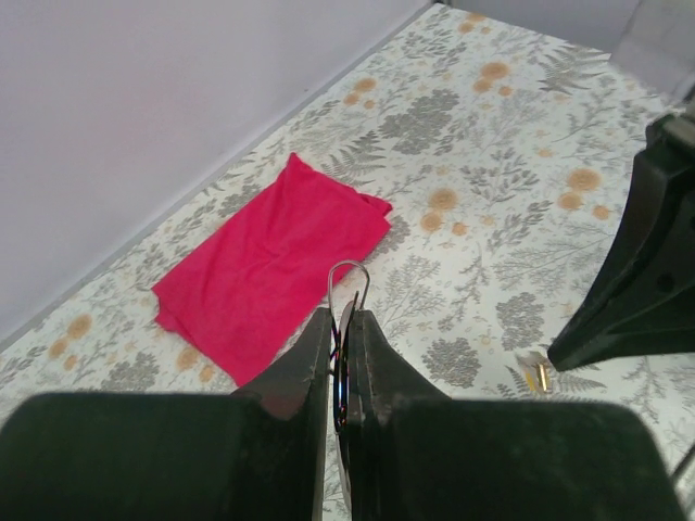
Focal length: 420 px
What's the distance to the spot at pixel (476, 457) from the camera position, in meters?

0.030

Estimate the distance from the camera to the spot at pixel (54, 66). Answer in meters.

0.509

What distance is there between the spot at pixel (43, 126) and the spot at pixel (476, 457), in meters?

0.675

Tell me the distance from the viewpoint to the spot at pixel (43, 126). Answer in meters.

0.536

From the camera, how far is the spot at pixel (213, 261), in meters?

0.599

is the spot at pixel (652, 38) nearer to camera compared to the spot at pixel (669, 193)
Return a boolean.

True

